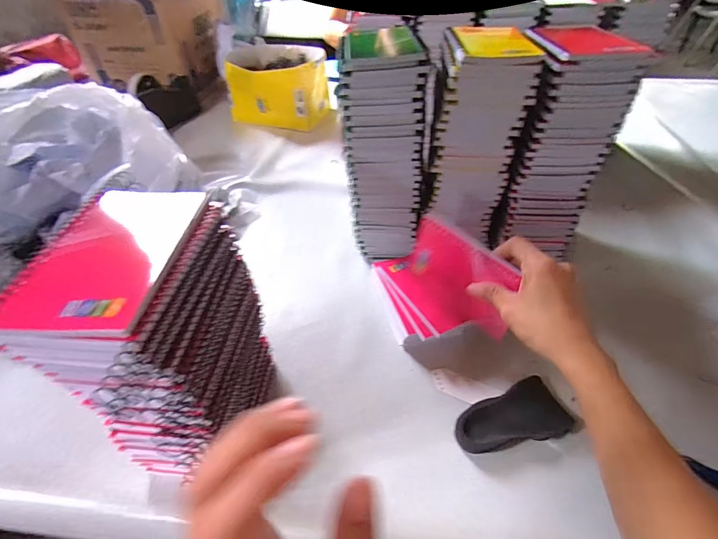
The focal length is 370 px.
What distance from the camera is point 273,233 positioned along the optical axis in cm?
60.0

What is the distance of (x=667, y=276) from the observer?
21.11 inches

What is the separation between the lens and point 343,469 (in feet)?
1.198

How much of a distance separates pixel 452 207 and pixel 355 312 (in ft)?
0.637

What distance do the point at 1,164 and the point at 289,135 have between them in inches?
21.11

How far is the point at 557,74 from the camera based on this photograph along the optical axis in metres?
0.384

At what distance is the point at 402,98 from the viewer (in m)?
0.401

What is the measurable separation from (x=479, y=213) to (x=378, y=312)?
0.195 m

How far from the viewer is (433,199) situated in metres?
0.499

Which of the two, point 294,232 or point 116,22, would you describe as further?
point 116,22

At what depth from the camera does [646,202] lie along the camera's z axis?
63.4cm

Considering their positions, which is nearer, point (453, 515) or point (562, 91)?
point (453, 515)

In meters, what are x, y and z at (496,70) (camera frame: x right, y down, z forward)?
(0.141, -0.203, 0.377)

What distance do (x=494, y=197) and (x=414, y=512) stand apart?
0.372 m

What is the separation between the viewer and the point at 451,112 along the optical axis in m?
0.410

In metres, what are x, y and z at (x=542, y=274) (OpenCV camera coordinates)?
(0.153, 0.004, 0.308)

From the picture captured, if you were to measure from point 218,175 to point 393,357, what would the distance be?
518 mm

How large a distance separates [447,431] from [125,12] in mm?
1108

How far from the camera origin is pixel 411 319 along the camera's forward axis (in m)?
0.438

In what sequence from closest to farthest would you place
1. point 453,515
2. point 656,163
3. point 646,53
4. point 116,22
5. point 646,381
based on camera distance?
point 453,515
point 646,53
point 646,381
point 656,163
point 116,22

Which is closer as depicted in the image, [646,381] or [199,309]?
[199,309]

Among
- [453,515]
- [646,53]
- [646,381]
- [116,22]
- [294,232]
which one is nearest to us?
[453,515]

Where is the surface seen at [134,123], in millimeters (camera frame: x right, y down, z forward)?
(-278, -181, 456)
